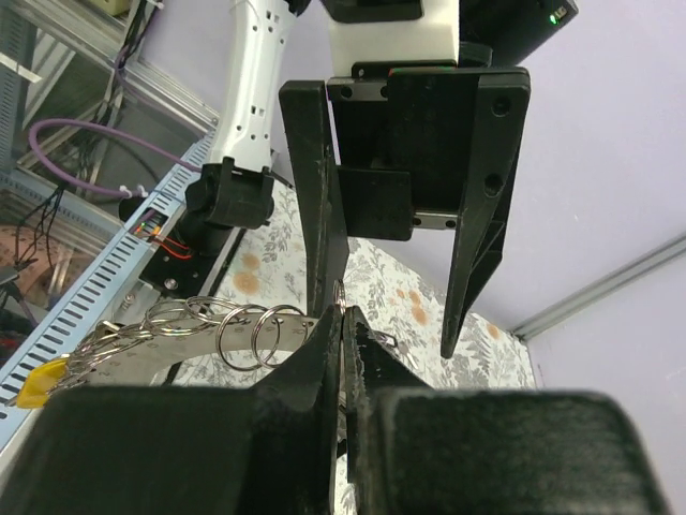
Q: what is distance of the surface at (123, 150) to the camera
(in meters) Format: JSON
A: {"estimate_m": 0.59}
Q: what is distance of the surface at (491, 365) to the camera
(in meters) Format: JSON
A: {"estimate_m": 0.85}
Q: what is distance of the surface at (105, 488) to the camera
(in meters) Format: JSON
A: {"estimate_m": 0.03}
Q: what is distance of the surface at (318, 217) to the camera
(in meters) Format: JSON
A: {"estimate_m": 0.20}
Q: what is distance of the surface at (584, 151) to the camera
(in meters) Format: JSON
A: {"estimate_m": 0.73}
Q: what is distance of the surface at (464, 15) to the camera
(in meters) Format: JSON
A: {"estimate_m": 0.22}
